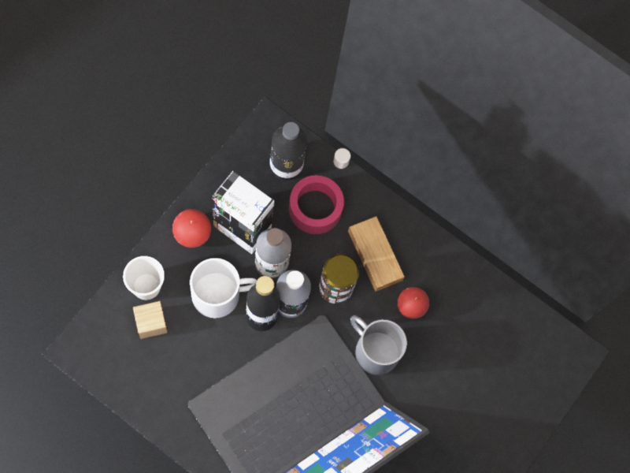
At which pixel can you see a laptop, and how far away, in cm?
[303, 411], 217.3 cm

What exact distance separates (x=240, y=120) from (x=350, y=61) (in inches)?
21.15

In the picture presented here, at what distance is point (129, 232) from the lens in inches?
121.57

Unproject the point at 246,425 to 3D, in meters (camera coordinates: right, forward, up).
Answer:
(-0.125, 2.159, -0.347)

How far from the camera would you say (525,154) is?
2560 mm

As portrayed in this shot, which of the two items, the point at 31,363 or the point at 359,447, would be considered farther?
the point at 31,363

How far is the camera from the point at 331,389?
2.189 metres

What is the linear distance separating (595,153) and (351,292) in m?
0.585

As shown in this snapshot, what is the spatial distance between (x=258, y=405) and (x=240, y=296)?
0.215m

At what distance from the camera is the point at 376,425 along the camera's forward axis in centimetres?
212.2

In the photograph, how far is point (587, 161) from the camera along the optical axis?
240.8 centimetres

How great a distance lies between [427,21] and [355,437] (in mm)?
852

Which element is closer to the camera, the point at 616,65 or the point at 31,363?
the point at 616,65

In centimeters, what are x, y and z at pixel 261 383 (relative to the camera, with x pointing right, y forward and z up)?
(-9.9, 218.4, -27.4)

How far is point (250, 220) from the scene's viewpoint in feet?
6.902

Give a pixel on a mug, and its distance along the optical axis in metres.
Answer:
(216,288), 2.241 metres

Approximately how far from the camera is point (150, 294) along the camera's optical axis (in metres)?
2.157

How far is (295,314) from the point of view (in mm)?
2214

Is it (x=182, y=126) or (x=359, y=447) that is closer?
(x=359, y=447)
